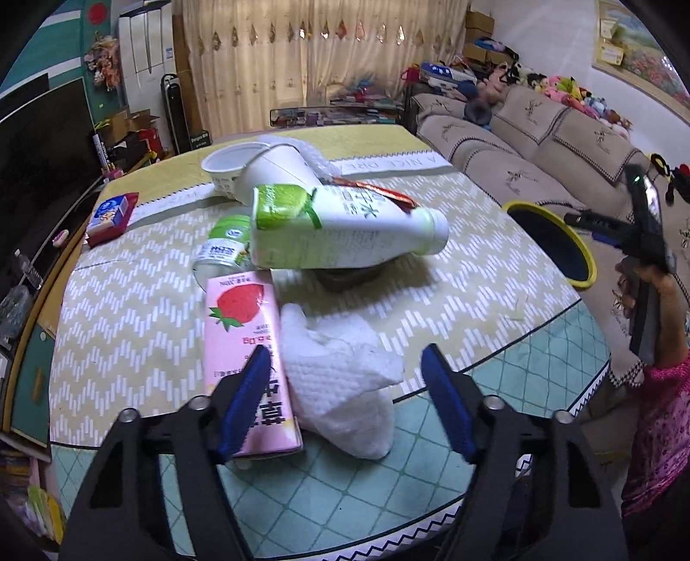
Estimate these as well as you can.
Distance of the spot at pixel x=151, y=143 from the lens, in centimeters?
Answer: 151.3cm
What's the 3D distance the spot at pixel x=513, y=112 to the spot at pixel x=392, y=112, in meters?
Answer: 1.160m
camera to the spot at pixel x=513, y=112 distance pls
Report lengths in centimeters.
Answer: 139.6cm
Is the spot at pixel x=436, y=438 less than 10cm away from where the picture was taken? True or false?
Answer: false
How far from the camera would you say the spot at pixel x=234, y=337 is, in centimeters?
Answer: 14.8cm
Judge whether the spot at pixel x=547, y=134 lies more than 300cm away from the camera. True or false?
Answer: false
